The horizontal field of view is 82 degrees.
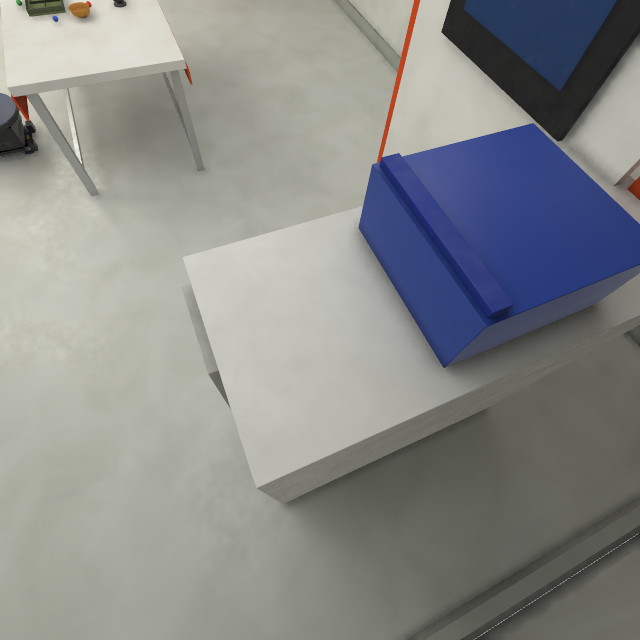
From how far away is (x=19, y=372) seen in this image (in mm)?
1958

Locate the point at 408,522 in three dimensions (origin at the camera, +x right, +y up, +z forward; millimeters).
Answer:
(421, -964, 1732)

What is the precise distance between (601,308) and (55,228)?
293.5 cm

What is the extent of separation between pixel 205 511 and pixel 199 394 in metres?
0.569

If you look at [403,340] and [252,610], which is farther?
[252,610]

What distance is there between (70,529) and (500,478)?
6.753 ft

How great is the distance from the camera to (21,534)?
1622mm

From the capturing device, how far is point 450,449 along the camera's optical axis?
190.1cm

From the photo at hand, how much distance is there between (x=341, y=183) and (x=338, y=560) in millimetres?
2410

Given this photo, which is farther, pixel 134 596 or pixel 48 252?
pixel 48 252

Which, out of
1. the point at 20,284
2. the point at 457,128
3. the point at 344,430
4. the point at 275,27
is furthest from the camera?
the point at 275,27

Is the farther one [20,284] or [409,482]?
[20,284]

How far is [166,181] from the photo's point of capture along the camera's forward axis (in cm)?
267.7

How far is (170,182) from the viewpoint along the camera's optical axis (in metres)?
2.674

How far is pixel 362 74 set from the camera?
347.8 centimetres

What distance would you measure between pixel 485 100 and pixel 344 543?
1900 millimetres

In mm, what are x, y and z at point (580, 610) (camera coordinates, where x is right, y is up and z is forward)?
(1002, -1117, 1398)

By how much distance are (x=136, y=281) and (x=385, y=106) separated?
2606mm

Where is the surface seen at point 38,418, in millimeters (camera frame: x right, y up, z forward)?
(-1435, -502, 1854)

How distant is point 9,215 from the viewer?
2447 mm

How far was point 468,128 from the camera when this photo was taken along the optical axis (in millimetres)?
1381

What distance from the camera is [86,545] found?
161.7 cm

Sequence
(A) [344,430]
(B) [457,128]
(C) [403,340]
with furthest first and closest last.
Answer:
(B) [457,128]
(C) [403,340]
(A) [344,430]
